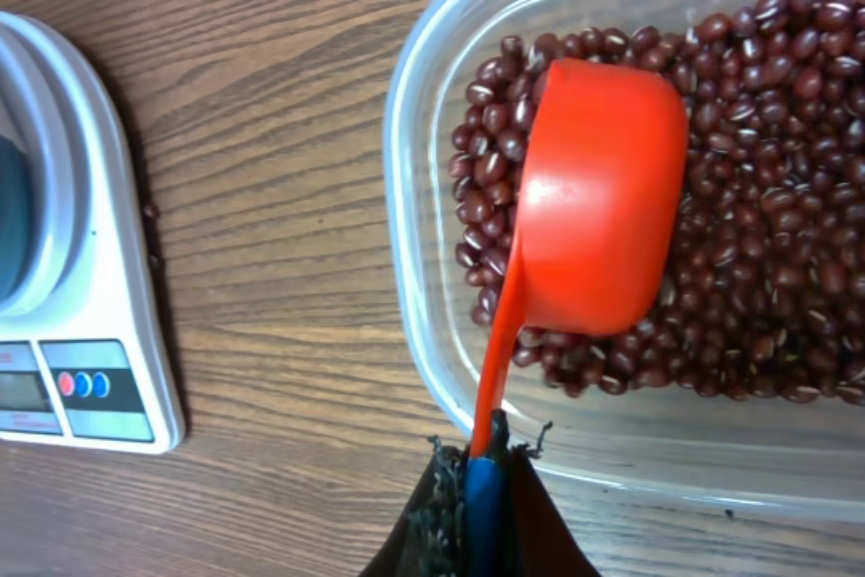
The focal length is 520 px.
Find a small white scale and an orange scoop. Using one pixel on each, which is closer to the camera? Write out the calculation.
Small white scale: pixel (80, 387), depth ≈ 26.4 cm
Orange scoop: pixel (604, 162), depth ≈ 9.4 cm
Comparison: 9.4 < 26.4
Closer to the camera: orange scoop
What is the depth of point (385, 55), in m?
0.20
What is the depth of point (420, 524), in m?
0.06
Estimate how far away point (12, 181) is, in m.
0.21
